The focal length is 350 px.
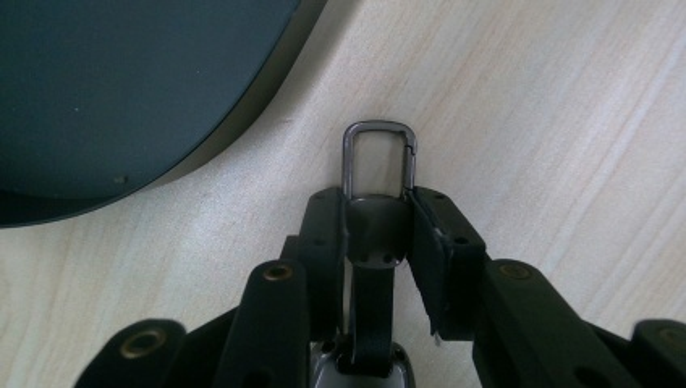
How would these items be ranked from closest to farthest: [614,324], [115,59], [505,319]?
[505,319]
[115,59]
[614,324]

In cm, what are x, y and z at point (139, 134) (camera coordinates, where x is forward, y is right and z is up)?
(10.2, -5.9, 1.7)

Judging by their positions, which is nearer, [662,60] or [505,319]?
[505,319]

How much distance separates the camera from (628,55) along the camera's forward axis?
0.104 metres

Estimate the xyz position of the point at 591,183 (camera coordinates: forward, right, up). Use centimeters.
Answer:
(11.1, 7.9, 0.3)

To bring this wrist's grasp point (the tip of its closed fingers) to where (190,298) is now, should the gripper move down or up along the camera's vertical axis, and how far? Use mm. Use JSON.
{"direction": "down", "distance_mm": 26}

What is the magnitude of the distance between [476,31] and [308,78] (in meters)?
0.051

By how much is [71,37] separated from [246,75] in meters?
0.049

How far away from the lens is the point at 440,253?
7.1 cm

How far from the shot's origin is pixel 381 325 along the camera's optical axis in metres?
0.089

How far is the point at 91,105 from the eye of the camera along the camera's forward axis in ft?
0.328

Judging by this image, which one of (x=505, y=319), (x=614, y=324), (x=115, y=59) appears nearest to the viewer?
(x=505, y=319)

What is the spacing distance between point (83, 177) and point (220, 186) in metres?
0.040

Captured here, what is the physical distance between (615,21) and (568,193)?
5.2 cm

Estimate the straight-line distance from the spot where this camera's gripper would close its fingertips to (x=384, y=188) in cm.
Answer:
1.1

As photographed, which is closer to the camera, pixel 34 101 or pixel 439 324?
pixel 439 324

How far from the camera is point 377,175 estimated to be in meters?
0.108

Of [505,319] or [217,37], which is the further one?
[217,37]

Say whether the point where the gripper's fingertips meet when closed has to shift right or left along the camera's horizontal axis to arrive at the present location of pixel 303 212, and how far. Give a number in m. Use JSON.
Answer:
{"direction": "left", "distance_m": 0.022}

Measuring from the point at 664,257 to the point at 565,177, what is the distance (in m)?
0.046

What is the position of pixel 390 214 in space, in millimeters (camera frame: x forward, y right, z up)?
(89, 12, -5)

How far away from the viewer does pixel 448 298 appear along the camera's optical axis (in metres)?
0.071

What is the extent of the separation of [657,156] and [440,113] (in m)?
0.071

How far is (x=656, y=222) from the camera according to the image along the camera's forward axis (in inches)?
4.48

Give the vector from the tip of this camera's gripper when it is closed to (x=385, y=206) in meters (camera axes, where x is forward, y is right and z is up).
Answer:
(-0.025, 0.001, 0.004)

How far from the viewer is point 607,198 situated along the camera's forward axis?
112 millimetres

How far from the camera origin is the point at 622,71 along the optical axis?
0.104 meters
